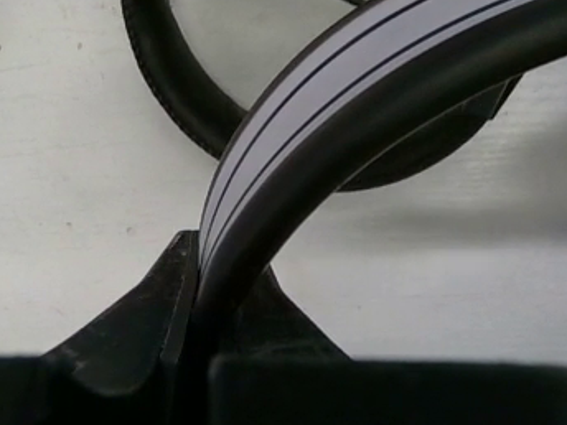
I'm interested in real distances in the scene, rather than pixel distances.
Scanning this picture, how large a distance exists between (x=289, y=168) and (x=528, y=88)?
208 mm

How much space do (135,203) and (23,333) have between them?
0.371 ft

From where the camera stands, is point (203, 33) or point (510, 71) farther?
point (203, 33)

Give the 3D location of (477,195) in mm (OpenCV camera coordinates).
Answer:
(82, -8, 281)

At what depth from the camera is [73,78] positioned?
0.990 feet

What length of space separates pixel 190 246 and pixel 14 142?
226 millimetres

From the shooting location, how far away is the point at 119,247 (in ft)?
1.078

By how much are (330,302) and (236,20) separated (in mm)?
138

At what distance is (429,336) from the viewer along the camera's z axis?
0.309 meters

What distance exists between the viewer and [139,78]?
29.5 centimetres

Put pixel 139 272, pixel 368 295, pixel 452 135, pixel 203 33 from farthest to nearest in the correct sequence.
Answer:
pixel 139 272, pixel 368 295, pixel 203 33, pixel 452 135

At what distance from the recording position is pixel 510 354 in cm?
30.3

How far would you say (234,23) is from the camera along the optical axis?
0.277m

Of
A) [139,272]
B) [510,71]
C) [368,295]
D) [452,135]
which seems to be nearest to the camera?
[510,71]

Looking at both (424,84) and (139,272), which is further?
(139,272)

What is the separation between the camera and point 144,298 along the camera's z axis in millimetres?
102

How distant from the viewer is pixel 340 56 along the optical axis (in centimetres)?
9.4

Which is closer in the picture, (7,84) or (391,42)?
(391,42)

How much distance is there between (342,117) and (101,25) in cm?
24.0

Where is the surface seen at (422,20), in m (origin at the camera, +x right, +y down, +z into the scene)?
(0.018, -0.025, 0.085)

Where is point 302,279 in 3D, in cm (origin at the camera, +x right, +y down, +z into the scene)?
(0.9, 3.1, 31.3)

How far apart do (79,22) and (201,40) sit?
0.060 metres

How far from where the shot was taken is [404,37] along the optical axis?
3.36 inches
